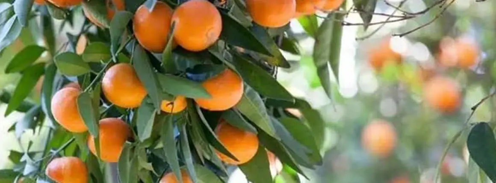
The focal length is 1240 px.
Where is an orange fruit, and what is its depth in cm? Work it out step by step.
Location: (222, 91)
Edge pixels: (201, 107), (240, 77)
Apparent size = sqrt((240 - 201)^2 + (107 - 77)^2) = 49 px
True size: about 6.2 cm
Distance from the camera = focal length * true size / apparent size = 1240 * 6.2 / 49 = 156.9 cm
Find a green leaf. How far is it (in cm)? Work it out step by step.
Location: (147, 75)
Edge pixels: (136, 44), (160, 108)
Apparent size = sqrt((160 - 136)^2 + (108 - 44)^2) = 68 px
True size: about 8.3 cm
Distance from the camera = focal length * true size / apparent size = 1240 * 8.3 / 68 = 151.4 cm
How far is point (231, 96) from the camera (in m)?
1.569
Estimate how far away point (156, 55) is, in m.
1.576
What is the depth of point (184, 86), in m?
1.520
